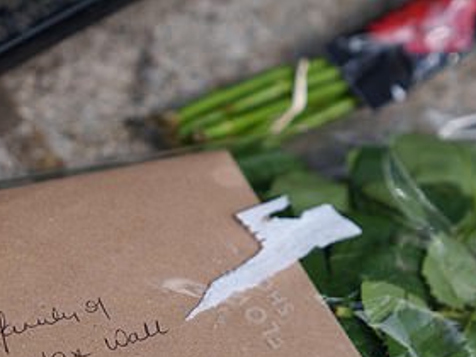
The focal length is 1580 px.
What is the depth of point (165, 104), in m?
0.64
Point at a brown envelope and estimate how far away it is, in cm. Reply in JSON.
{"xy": [46, 347], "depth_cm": 47.2}
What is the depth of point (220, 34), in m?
0.68
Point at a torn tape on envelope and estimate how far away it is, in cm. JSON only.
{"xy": [276, 247], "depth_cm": 51.5}
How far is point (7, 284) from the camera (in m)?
0.49
